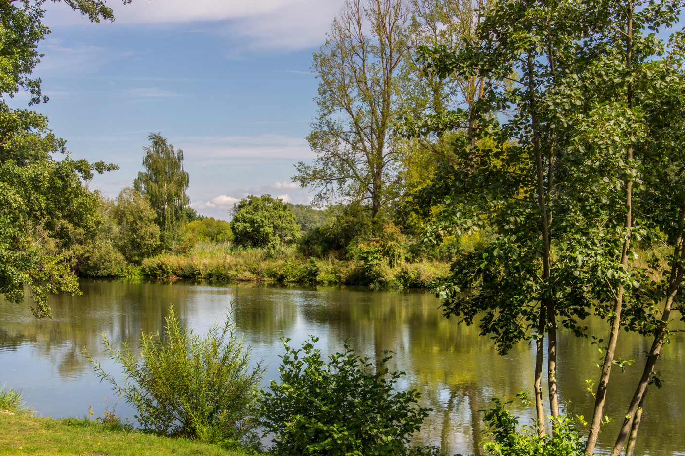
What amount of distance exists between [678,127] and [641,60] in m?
0.80

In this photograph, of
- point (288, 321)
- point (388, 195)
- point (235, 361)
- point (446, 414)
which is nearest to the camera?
point (235, 361)

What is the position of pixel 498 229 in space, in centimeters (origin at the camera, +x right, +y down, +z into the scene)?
(148, 1, 500)

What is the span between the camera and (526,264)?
508 cm

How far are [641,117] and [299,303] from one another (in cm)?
2025

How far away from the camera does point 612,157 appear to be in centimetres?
458

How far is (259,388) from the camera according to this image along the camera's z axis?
9.45 metres

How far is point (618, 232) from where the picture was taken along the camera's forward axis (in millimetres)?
4720

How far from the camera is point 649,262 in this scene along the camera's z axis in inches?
244

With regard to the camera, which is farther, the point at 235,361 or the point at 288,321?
the point at 288,321

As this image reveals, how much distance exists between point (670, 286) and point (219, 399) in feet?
17.7

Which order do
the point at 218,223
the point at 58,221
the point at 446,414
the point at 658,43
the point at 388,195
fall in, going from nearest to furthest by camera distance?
the point at 658,43 → the point at 446,414 → the point at 58,221 → the point at 388,195 → the point at 218,223

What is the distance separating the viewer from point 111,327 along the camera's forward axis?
1729 cm

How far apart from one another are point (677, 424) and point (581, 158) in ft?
19.1

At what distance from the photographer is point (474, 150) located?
5.78 meters

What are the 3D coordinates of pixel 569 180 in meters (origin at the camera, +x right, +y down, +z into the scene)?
(2.18, -0.45, 5.03)

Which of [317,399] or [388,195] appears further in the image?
[388,195]

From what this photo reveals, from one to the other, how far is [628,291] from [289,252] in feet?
108

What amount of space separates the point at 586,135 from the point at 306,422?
4.01 metres

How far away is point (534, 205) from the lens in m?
5.11

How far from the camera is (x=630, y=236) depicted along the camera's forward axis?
4834mm

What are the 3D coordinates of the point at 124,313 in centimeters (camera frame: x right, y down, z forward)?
(-848, 333, 2067)

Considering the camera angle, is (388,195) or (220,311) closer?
(220,311)
